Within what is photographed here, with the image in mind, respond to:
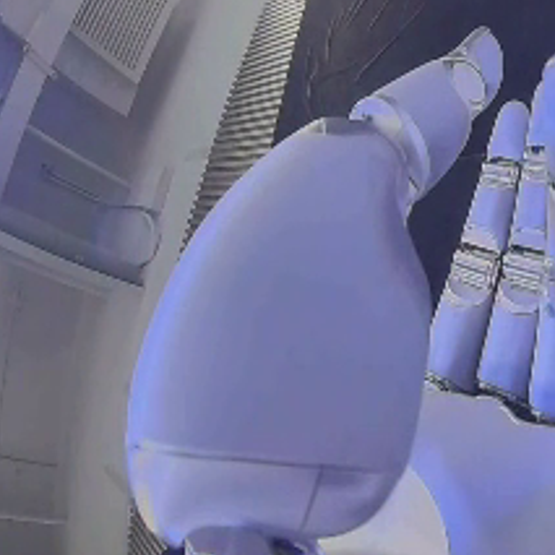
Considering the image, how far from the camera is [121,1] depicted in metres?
1.663

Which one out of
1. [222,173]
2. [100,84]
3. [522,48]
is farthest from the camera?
[100,84]

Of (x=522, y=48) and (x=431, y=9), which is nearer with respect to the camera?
(x=522, y=48)

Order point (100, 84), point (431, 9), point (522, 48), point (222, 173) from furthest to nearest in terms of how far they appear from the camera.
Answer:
point (100, 84), point (222, 173), point (431, 9), point (522, 48)

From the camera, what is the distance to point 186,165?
1.658m

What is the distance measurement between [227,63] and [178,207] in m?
0.593

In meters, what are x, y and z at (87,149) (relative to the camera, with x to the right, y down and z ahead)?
(-0.993, -0.454, 1.707)

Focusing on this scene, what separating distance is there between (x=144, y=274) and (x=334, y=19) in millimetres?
1221

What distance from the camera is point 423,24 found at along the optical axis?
820mm

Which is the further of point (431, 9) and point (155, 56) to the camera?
point (155, 56)

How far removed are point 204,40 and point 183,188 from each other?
0.780 metres

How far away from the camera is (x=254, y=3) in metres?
1.650

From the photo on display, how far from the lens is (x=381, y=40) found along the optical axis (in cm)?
92.7

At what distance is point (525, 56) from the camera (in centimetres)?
58.8

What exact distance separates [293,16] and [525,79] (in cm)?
103.8

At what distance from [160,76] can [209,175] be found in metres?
0.757

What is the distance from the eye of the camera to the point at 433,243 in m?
0.694

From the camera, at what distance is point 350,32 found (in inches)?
40.96

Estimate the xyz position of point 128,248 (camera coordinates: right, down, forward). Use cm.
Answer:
(-72.9, -8.6, 173.5)

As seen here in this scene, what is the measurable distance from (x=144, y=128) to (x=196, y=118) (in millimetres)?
354

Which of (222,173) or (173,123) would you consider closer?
(222,173)

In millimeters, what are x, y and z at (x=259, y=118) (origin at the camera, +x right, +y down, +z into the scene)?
(-84, -468, 1300)

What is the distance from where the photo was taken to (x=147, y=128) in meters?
1.851
